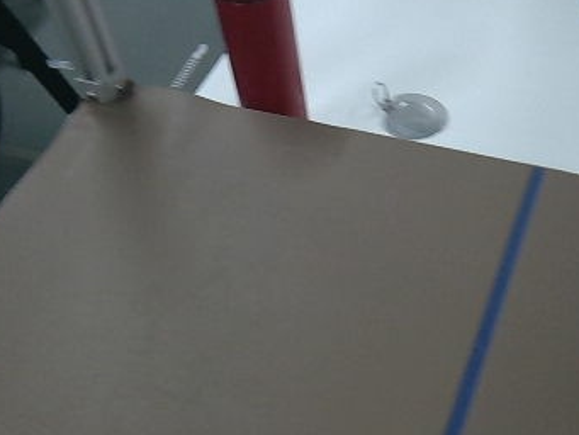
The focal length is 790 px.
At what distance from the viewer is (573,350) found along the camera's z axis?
49.4cm

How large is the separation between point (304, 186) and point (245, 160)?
6.0 centimetres

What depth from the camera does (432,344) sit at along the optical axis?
1.679ft

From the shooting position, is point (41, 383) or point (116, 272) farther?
point (116, 272)

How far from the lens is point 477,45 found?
2.843 feet

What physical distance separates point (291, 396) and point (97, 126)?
0.327 m

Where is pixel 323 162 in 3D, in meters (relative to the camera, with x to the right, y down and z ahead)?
(0.027, -0.044, 0.637)

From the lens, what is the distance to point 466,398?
1.581ft

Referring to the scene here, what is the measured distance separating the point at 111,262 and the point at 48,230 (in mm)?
67

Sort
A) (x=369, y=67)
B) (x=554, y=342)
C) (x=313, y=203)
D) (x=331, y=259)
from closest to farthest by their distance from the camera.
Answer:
(x=554, y=342) < (x=331, y=259) < (x=313, y=203) < (x=369, y=67)

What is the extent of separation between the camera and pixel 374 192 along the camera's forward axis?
0.609 meters

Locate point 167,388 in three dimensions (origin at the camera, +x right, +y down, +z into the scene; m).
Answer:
(-0.081, 0.113, 0.516)

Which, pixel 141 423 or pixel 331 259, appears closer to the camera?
pixel 141 423

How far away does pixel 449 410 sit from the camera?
1.569ft

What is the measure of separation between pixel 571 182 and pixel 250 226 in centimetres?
24.3

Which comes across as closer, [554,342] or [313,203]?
[554,342]

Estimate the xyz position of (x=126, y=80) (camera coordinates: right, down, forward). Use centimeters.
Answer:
(-14.5, -12.1, 71.8)

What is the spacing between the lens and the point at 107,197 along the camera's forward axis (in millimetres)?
641

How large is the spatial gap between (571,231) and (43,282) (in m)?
0.388

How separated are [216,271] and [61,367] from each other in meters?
0.127

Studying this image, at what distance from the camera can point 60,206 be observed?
2.105ft

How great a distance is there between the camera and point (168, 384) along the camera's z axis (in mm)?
518

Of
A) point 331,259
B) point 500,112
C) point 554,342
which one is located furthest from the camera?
point 500,112
